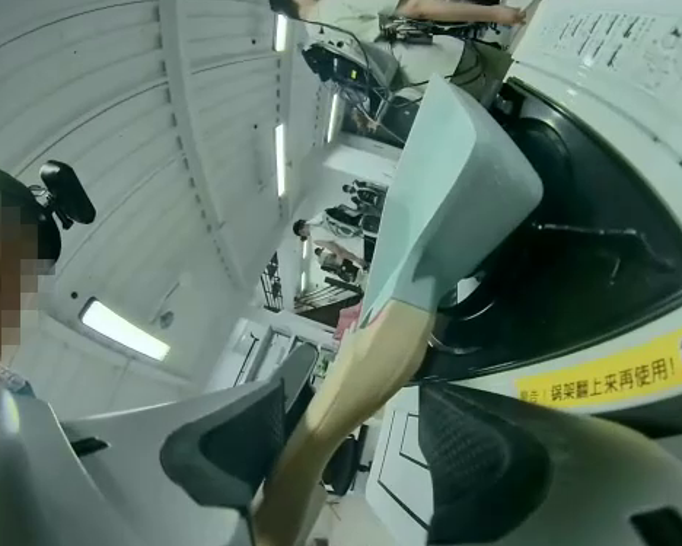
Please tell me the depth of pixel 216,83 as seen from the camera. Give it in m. About 1.87 meters from the camera.
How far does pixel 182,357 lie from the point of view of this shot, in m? That's 3.02 meters.
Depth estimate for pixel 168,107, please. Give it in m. Estimated at 1.47 meters.
